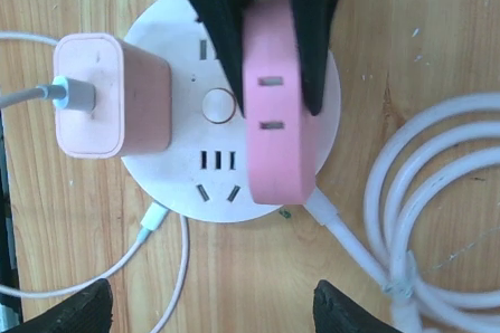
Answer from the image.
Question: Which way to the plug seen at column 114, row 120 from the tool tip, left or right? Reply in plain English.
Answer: It's left for the plug seen at column 114, row 120.

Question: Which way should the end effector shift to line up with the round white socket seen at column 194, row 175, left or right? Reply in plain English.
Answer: From what I can see, left.

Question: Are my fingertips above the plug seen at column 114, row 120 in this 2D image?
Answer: Nope.

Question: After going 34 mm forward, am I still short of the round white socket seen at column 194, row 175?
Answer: yep

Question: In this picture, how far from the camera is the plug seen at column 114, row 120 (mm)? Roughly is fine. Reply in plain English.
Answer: Roughly 165 mm from the viewpoint.

